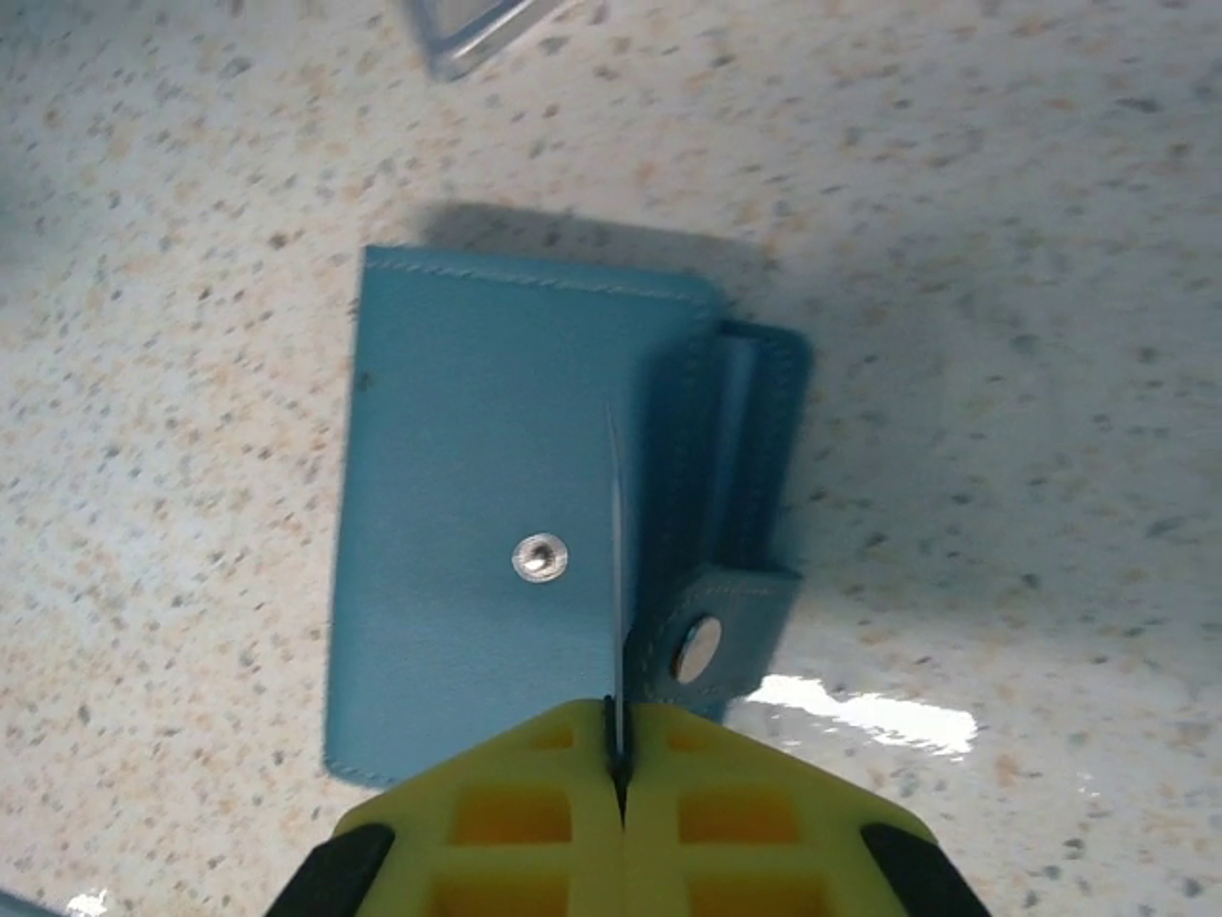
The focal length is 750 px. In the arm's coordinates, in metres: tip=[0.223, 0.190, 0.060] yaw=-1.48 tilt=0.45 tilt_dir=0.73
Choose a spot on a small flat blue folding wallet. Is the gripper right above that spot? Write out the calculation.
Small flat blue folding wallet: pixel (487, 516)
Going straight down, the gripper lands at: (671, 666)
Gap right in the image: about -0.035 m
Gap up in the image: about 0.021 m
Image right, in the arm's axes = (cos(yaw), sin(yaw)) = (cos(-1.48), sin(-1.48)) = (0.091, -0.996)
Image up, in the arm's axes = (-sin(yaw), cos(yaw)) = (0.996, 0.091)
Move = gap right * image right + gap up * image up = -0.035 * (0.091, -0.996) + 0.021 * (0.996, 0.091) = (0.018, 0.037) m
Goal = tip + move = (0.223, 0.190) + (0.018, 0.037) = (0.241, 0.227) m
Distance to move = sqrt(0.018^2 + 0.037^2) = 0.041 m
Lined up (within 0.02 m)? 0.041 >= 0.02, so no
